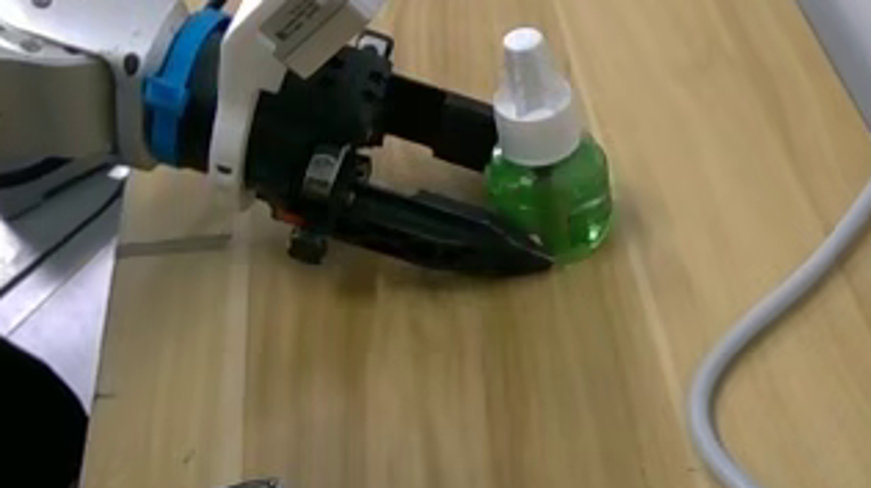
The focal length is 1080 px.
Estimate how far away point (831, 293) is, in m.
0.358
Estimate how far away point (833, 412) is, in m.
0.329
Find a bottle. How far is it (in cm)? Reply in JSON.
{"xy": [549, 188], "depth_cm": 36.4}
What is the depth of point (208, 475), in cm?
33.6
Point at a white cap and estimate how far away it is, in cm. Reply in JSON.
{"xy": [536, 106], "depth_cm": 34.9}
